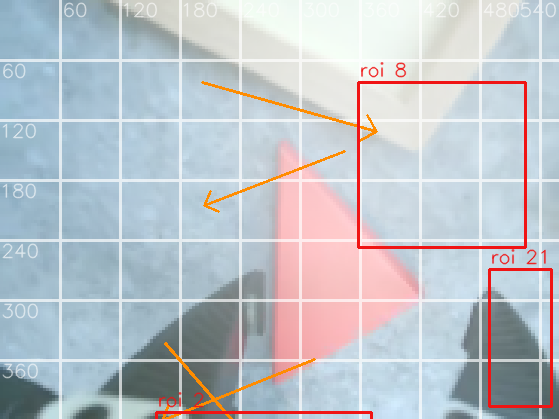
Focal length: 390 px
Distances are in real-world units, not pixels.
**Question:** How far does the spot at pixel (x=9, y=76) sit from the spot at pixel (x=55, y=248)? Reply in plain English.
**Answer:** The distance is about 2.2 in.

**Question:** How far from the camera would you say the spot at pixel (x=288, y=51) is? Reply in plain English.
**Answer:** Roughly 3.6 in from the viewpoint.

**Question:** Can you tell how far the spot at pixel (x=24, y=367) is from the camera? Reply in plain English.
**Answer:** Around 6.5 in.

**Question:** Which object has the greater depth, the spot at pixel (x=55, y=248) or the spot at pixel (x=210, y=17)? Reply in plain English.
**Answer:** the spot at pixel (x=55, y=248)

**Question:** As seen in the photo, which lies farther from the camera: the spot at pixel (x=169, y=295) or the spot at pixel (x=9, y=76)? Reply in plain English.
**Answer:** The spot at pixel (x=169, y=295) is more distant.

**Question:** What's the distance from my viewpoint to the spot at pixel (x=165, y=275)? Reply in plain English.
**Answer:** Around 5.4 in.

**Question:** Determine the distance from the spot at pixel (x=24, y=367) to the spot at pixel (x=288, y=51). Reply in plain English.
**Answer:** roughly 6.6 in

